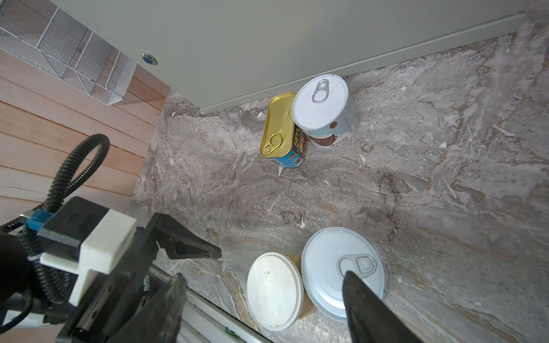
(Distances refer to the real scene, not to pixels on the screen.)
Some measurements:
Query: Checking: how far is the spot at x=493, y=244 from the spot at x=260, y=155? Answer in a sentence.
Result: In the real scene, the spot at x=493, y=244 and the spot at x=260, y=155 are separated by 12 in, point to point.
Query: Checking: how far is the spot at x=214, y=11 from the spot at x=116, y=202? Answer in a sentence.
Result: In the real scene, the spot at x=214, y=11 and the spot at x=116, y=202 are separated by 26 in, point to point.
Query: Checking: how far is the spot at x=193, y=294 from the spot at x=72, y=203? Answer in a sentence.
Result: In the real scene, the spot at x=193, y=294 and the spot at x=72, y=203 are separated by 12 in, point to point.
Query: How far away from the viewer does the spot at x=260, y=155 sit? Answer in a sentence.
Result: The camera is separated from the spot at x=260, y=155 by 15 in.
